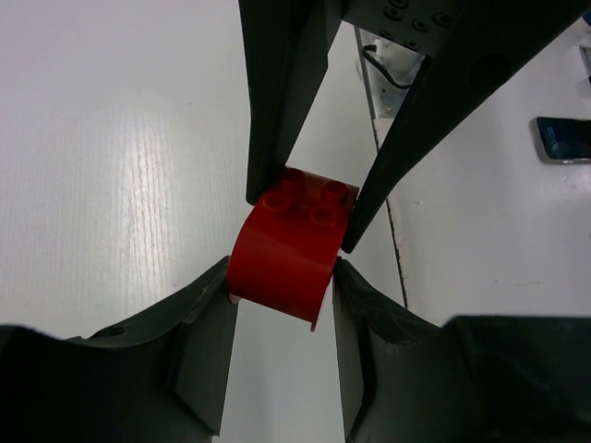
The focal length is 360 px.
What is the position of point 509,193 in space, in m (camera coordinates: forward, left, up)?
(0.540, -0.319, 0.050)

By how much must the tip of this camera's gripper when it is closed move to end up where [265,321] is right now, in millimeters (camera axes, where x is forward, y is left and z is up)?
(225, 28, -82)

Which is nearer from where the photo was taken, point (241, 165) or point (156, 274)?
point (156, 274)

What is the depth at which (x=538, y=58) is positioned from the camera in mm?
652

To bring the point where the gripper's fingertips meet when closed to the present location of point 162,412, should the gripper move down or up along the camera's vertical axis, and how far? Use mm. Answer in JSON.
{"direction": "down", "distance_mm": 20}

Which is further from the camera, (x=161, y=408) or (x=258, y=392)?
(x=258, y=392)

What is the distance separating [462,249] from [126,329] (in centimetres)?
48.0

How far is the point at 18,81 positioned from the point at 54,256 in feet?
0.584

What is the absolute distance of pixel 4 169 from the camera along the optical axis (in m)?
0.327

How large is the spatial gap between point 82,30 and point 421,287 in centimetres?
48.3

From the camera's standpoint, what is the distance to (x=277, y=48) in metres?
0.091

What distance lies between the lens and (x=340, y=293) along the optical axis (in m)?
0.117

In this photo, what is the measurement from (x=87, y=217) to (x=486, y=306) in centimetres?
48.2

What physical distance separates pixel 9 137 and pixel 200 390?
36.5 centimetres

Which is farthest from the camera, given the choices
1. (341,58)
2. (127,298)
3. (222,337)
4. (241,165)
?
(341,58)

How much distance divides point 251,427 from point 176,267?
0.172 metres

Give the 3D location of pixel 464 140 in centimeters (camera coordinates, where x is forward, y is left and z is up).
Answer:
(53.4, -24.7, 12.8)

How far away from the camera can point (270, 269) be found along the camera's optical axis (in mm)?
111

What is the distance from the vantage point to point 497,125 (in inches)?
22.37

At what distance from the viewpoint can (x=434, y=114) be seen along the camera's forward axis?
0.087 m

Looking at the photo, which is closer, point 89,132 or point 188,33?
point 89,132

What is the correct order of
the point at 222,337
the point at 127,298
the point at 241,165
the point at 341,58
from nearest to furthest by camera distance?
1. the point at 222,337
2. the point at 127,298
3. the point at 241,165
4. the point at 341,58

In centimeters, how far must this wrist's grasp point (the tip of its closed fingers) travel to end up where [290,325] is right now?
25.0

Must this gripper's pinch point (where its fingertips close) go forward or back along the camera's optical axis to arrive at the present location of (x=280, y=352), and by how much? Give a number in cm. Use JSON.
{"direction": "forward", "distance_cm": 22.3}

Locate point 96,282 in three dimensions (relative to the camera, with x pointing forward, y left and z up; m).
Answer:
(0.331, 0.186, -0.052)

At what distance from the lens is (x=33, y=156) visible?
33.8 centimetres

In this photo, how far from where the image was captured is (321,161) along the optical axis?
1.456 feet
